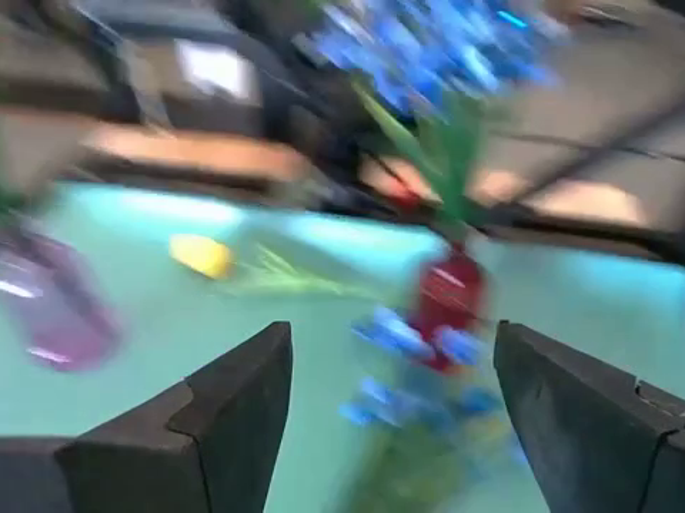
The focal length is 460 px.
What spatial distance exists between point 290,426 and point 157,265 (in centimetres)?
23.4

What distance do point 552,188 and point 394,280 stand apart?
0.177 meters

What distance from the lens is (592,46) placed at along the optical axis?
11.866ft

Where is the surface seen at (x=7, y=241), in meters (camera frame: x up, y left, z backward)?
(0.010, 0.234, -0.327)

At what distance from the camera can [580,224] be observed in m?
0.519

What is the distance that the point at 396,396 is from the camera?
349 mm

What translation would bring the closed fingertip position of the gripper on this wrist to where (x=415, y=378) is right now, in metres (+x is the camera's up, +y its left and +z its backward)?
(-0.081, -0.048, -0.269)

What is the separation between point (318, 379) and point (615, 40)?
4.453 meters

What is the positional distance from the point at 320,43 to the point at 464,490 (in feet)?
1.116

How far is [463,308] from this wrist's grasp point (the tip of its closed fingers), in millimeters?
249

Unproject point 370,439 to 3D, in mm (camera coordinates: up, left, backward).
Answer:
(-135, -21, -338)

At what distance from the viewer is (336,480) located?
12.47 inches

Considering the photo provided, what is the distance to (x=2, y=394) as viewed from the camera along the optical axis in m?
0.368

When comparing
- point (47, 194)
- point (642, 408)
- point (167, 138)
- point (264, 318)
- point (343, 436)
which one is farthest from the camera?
point (167, 138)

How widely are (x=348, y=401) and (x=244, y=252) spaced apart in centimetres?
20.1

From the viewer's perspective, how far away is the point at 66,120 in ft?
8.563

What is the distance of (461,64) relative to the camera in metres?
0.236

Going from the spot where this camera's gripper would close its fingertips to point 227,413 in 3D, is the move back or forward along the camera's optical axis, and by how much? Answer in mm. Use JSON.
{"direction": "back", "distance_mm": 43}

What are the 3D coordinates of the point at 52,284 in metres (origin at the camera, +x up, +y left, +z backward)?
(-0.021, 0.217, -0.349)

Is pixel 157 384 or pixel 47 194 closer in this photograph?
pixel 157 384

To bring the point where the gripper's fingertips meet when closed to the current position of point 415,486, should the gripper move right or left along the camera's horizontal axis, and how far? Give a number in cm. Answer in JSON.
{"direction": "right", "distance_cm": 3.6}

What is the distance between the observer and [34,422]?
35.0 cm

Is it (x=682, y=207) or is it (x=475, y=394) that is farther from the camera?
(x=682, y=207)

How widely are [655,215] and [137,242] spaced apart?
59.9 cm

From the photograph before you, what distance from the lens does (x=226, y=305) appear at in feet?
1.441

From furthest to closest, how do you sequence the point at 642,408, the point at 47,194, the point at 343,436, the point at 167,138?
the point at 167,138, the point at 47,194, the point at 343,436, the point at 642,408

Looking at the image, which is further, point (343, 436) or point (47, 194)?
point (47, 194)
